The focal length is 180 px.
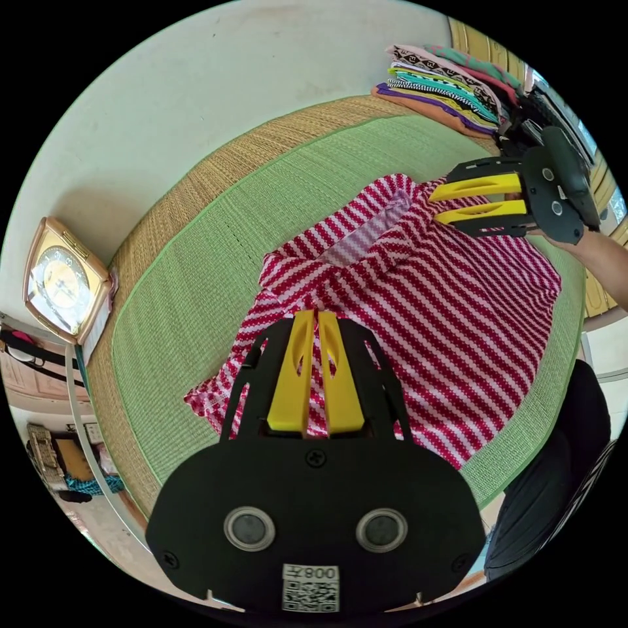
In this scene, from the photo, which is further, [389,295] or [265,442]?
[389,295]

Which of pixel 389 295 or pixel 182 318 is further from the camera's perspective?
pixel 182 318

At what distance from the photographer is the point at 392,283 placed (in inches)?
8.68

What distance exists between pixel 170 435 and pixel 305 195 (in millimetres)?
543

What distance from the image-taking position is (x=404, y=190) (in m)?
0.251

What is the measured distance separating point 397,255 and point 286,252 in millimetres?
158

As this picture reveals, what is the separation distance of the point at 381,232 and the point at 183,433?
0.488 m

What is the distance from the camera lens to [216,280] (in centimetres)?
29.3

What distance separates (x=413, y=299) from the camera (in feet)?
0.691

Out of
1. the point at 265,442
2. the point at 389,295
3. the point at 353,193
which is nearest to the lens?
the point at 265,442

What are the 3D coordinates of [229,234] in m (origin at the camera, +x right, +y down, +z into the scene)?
(-0.167, -0.165, 0.309)

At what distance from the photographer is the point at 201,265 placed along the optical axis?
30.6 centimetres

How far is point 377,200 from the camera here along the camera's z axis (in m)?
0.256

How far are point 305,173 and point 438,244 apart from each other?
29.7 cm

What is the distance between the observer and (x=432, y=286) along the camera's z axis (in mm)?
212

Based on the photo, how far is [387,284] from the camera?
22.1cm

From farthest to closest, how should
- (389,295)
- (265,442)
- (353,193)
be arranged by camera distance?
(353,193)
(389,295)
(265,442)

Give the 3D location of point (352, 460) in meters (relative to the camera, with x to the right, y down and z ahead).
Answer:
(0.011, 0.043, 0.046)

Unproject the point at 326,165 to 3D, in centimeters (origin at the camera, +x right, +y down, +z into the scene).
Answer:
(2.0, -33.2, 31.4)

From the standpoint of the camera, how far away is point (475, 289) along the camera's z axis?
7.95 inches

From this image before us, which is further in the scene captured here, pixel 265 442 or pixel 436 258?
pixel 436 258

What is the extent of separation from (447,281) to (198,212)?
52.4 centimetres

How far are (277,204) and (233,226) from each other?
0.317 ft
